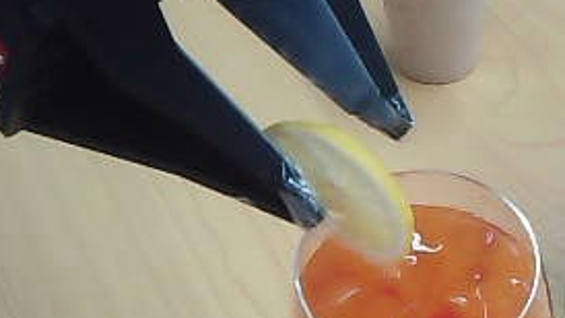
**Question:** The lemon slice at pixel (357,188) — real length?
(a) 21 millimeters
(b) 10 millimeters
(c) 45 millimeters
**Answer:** (c) 45 millimeters

